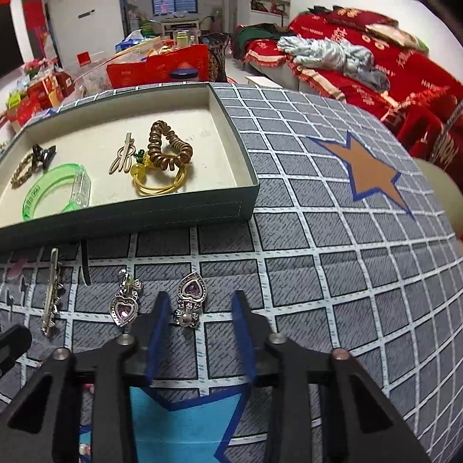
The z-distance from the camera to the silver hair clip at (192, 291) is thirteen centimetres.
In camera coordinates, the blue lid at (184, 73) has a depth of fifty-one centimetres.
